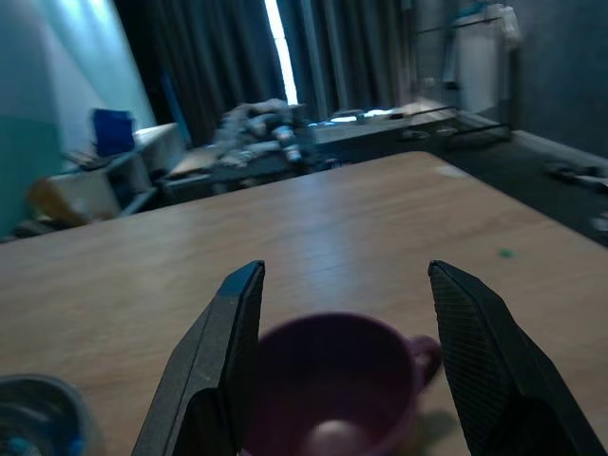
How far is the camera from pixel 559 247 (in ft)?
1.15

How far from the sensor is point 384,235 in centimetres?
43.0

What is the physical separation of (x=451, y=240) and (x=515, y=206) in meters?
0.10

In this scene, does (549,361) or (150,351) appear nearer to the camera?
(549,361)

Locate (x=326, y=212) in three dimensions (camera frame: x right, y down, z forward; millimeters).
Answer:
(29, -14, 516)

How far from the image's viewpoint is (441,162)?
0.61 metres

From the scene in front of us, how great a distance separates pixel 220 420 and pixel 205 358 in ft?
0.04

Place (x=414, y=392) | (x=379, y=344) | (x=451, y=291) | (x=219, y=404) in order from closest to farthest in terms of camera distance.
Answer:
(x=219, y=404), (x=451, y=291), (x=414, y=392), (x=379, y=344)

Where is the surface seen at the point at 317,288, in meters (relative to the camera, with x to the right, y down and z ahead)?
(0.013, 0.061, 0.363)

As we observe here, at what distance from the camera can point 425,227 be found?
428 mm

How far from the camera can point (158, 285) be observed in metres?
0.42

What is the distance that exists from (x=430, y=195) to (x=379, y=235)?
0.387 feet

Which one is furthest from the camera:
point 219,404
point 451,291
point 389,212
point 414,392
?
point 389,212

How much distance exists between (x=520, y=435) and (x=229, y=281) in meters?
0.07

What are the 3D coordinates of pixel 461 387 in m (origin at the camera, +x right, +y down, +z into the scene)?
(0.035, 0.036, 0.086)

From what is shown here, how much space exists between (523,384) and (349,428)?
173mm

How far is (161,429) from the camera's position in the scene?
0.06 m

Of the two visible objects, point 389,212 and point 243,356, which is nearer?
point 243,356

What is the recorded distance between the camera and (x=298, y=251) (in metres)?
0.43

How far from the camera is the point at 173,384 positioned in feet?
0.22

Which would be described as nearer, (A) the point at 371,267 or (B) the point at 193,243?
(A) the point at 371,267

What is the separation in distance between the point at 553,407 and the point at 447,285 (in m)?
0.04

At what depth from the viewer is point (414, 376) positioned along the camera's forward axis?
0.17 meters
